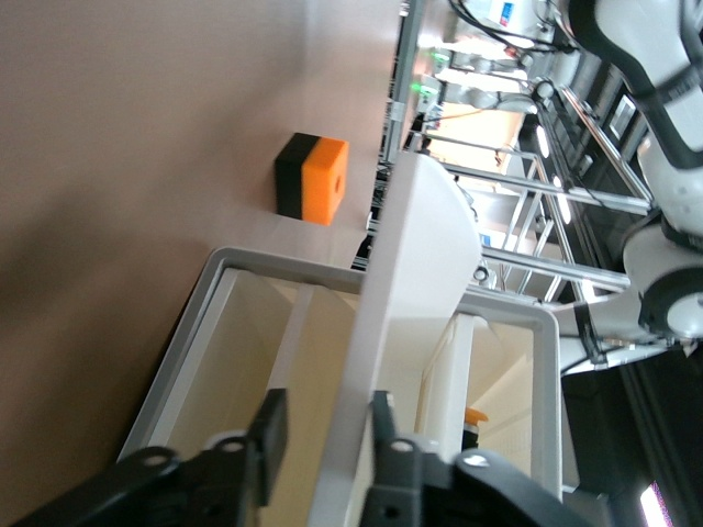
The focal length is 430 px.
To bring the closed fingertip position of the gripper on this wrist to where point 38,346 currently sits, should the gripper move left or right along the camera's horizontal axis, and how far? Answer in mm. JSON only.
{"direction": "left", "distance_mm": 142}

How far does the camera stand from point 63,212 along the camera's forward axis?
0.655ft

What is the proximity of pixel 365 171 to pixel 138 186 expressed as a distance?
91.8 centimetres

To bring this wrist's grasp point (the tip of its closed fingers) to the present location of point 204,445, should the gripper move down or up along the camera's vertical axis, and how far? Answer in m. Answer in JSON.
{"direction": "down", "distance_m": 0.078}

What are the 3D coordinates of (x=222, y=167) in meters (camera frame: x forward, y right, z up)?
(0.345, -0.108, 0.082)

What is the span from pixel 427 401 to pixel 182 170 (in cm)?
25.1

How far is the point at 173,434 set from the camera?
0.298 m

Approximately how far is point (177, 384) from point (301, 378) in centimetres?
9.1

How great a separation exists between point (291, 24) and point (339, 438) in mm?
411

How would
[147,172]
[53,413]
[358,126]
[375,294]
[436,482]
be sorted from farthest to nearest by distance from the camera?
1. [358,126]
2. [147,172]
3. [53,413]
4. [375,294]
5. [436,482]

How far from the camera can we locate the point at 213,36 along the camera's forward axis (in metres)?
0.290

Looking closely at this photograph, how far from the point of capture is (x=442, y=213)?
204mm

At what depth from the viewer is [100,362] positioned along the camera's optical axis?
9.89 inches

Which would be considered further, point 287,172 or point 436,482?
point 287,172

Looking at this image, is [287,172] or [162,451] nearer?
[162,451]

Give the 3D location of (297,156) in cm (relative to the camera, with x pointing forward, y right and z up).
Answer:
(46.6, -6.3, 12.2)

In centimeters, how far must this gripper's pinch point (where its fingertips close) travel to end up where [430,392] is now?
19.4

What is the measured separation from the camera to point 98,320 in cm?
24.1

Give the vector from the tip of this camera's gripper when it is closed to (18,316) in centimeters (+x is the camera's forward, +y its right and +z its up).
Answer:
(2.4, -14.0, 4.1)

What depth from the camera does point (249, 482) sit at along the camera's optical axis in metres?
0.102

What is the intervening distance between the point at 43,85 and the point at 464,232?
0.203 m

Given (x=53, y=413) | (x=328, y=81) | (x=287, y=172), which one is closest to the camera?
(x=53, y=413)

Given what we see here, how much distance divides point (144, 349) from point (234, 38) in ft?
0.776

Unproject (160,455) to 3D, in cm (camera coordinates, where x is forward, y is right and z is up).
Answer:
(11.2, -5.1, -4.9)

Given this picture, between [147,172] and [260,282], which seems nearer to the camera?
[147,172]

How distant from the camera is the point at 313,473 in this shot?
0.984 feet

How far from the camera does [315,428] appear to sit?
12.69 inches
